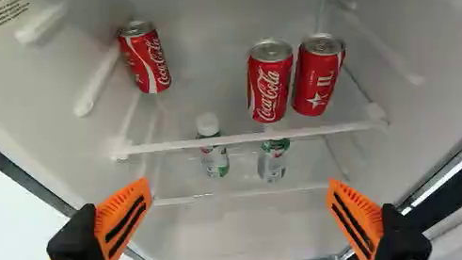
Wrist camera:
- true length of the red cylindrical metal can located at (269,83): 11cm
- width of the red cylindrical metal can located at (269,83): 6cm
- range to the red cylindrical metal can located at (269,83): 28cm
